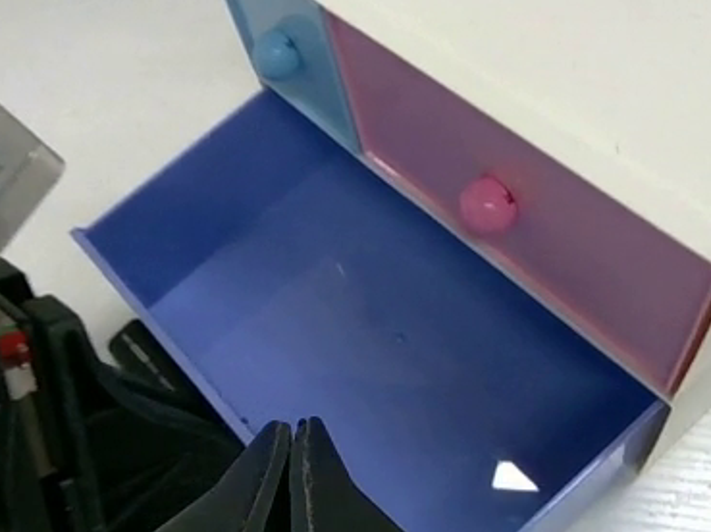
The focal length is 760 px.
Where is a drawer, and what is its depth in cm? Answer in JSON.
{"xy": [632, 288], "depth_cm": 21.3}
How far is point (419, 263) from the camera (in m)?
0.377
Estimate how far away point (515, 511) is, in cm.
31.3
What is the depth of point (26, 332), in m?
0.210
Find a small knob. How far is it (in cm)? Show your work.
Pixel: (276, 60)
Edge pixels: (258, 40), (292, 74)
Span in the image = √((292 - 258)² + (74 - 40)²) = 48 px
Real span ≈ 1.9 cm
Depth = focal length · real span / span in the image = 760 · 1.9 / 48 = 30.1 cm
